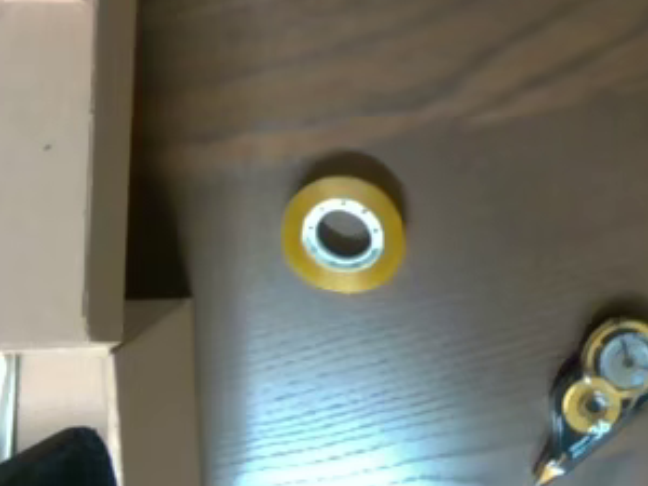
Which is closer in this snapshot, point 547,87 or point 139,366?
point 139,366

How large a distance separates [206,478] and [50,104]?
7.74 inches

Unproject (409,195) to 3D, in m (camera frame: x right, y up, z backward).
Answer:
(0.042, 0.023, -0.339)

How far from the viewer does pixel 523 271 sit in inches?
13.29

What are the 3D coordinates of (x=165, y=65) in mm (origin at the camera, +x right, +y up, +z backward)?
(-72, 83, -344)

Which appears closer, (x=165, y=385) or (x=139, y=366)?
(x=139, y=366)

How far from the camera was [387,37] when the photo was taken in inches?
13.01

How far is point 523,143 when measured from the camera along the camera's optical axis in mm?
330

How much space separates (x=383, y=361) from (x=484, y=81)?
0.15 metres

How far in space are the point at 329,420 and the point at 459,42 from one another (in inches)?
7.73

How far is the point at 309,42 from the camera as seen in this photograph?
33.5 centimetres

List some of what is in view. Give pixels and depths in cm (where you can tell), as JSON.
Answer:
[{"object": "yellow-and-silver gadget", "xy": [595, 389], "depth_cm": 32.9}, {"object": "small yellow tape ring", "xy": [342, 234]}]

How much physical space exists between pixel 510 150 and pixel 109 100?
179 mm

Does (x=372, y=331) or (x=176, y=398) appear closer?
(x=176, y=398)

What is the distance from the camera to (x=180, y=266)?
13.95 inches

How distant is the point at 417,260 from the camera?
34.2 centimetres

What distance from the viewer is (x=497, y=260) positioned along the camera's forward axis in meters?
0.34

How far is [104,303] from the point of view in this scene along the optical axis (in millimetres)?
258
